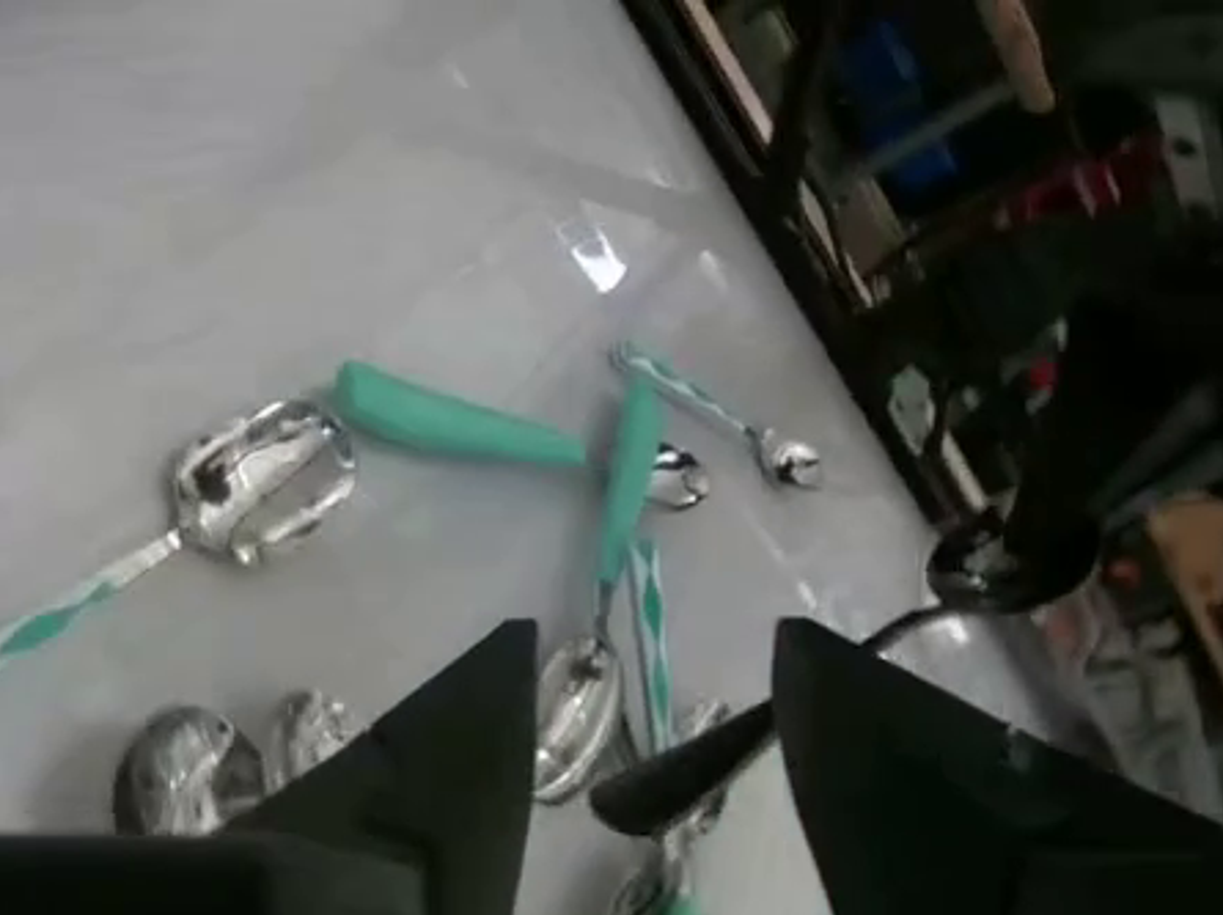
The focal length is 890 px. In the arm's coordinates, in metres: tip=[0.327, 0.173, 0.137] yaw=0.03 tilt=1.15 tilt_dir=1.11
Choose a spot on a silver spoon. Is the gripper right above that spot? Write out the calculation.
Silver spoon: pixel (787, 457)
Where the gripper would land: (196, 812)
Gap right in the picture ≈ 0.294 m
Gap up in the picture ≈ 0.245 m
Picture right, in the arm's axes = (cos(yaw), sin(yaw)) = (cos(0.03), sin(0.03)) = (1.000, 0.030)
Picture up, in the arm's axes = (-sin(yaw), cos(yaw)) = (-0.030, 1.000)
Move = gap right × picture right + gap up × picture up = 0.294 × (1.000, 0.030) + 0.245 × (-0.030, 1.000) = (0.287, 0.254) m
Goal = tip + move = (0.327, 0.173) + (0.287, 0.254) = (0.614, 0.427) m
Distance to move = √(0.287² + 0.254²) = 0.383 m
Lined up (within 0.02 m)? 0.383 ≥ 0.02, so no
